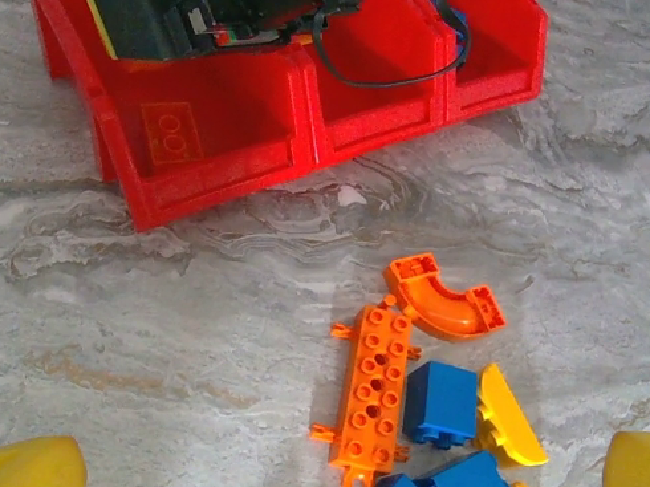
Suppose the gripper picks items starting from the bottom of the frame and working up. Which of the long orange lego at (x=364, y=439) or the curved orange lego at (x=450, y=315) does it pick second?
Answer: the curved orange lego
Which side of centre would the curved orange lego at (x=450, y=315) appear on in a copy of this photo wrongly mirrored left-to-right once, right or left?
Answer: left
